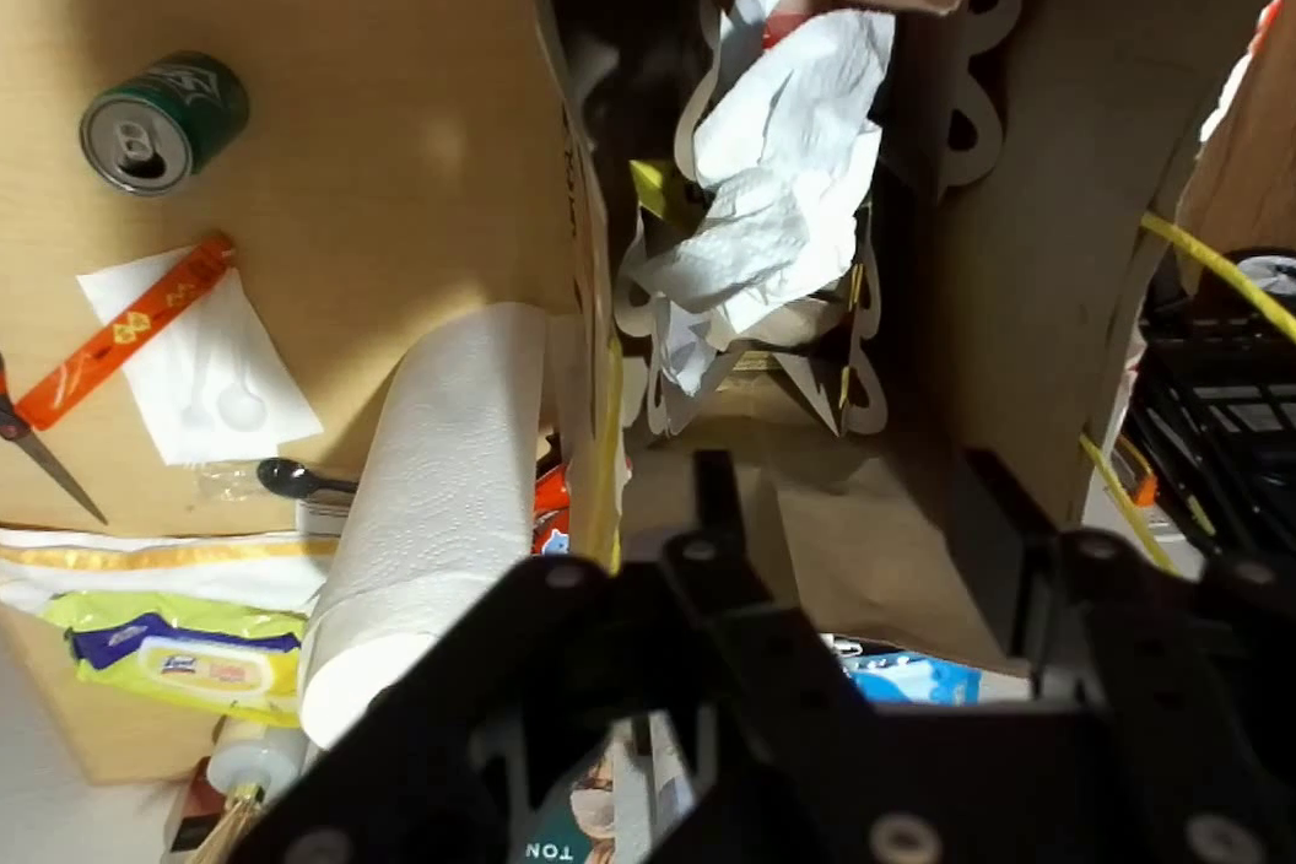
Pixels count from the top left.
Q1. Planning a pinch grasp: is the green can at pixel 161,127 narrower than the 10 centimetres finger gap?
A1. Yes.

Q2. What's the as-the-crow-flies distance from the paper towel roll at pixel 443,448 to the wooden table at pixel 388,117?
A2. 22.5 centimetres.

